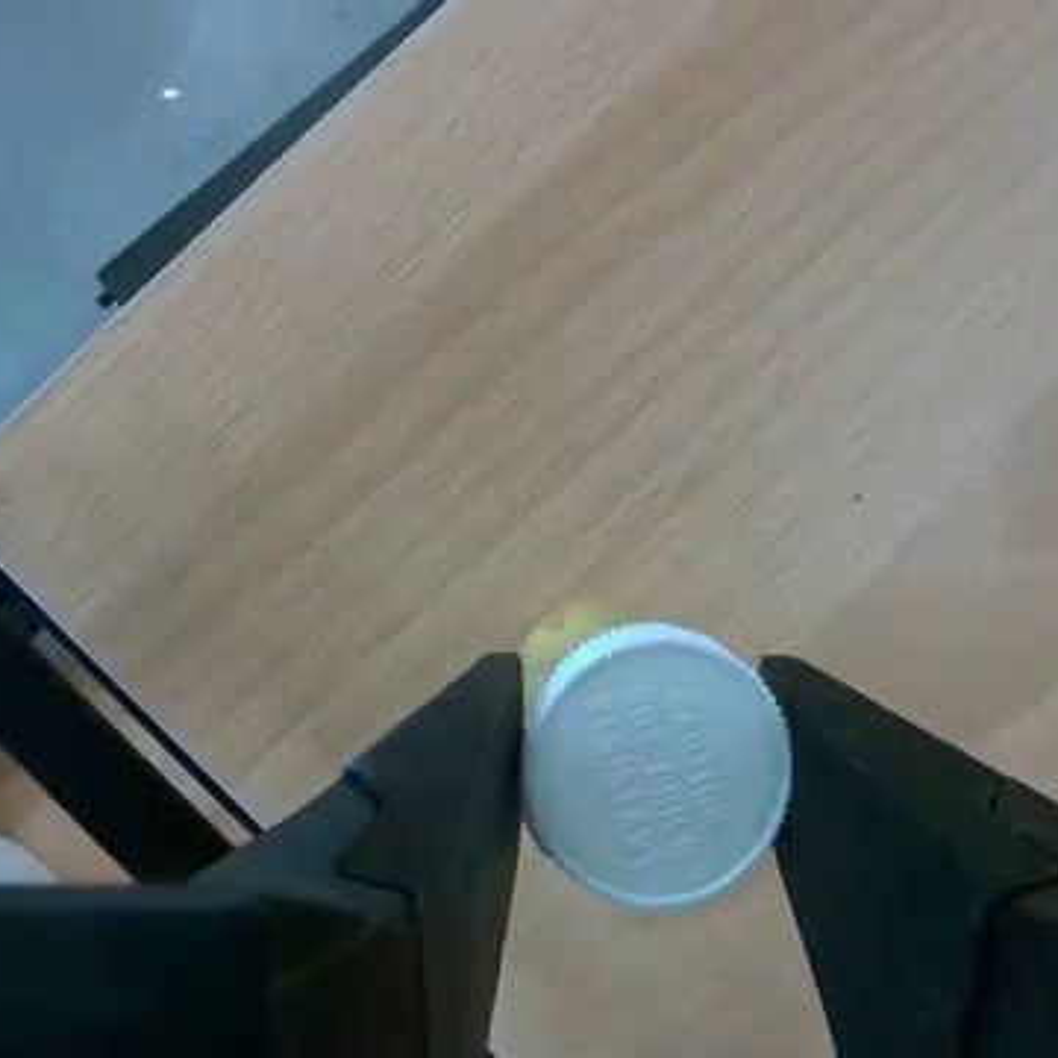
Measure the width of the white-capped bottle located at (650, 768) from the image. Answer in metres. Just the number.
0.025
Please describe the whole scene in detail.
Two dark gripper fingers hold an object with a round, pale, ridged cap that bears raised lettering. Beneath it is a light wood-grain surface with a few dark marks. A bluish-grey area and a dark strip lie beyond the surface at the upper left, and a black bar is visible at the lower left.
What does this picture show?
The picture shows a dark two-fingered gripper holding an object with a round, pale cap above a light wood-grain surface.
If I drew a straight line from the white-capped bottle located at (650, 768) to the object located at (859, 383), how long would it be, in metres? Just the number.
0.092
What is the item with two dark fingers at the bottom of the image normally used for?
It is normally used for grasping and holding objects.
